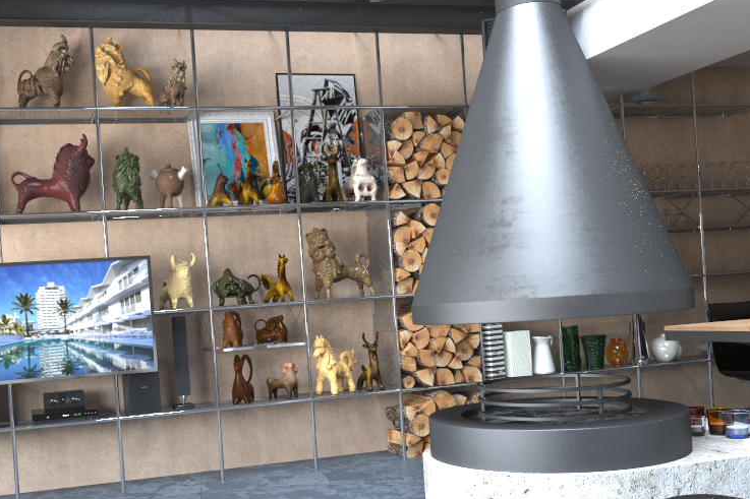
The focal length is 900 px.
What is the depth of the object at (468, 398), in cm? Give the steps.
Opposite edges: (452, 396), (480, 396)
True size ≈ 17.3 cm
Size in pixels = 480 - 452 = 28 px
Distance = focal length · true size / size in pixels = 900 · 17.3 / 28 = 556.1 cm
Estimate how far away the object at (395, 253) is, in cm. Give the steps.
Opposite edges: (376, 250), (409, 250)
True size ≈ 20.3 cm
Size in pixels = 409 - 376 = 33 px
Distance = focal length · true size / size in pixels = 900 · 20.3 / 33 = 553.6 cm
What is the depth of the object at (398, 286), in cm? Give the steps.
Opposite edges: (380, 288), (415, 284)
True size ≈ 21.9 cm
Size in pixels = √((415 - 380)² + (288 - 284)²) = 35 px
Distance = focal length · true size / size in pixels = 900 · 21.9 / 35 = 563.1 cm
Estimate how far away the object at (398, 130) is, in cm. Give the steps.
Opposite edges: (383, 128), (413, 128)
True size ≈ 18.7 cm
Size in pixels = 413 - 383 = 30 px
Distance = focal length · true size / size in pixels = 900 · 18.7 / 30 = 561.0 cm
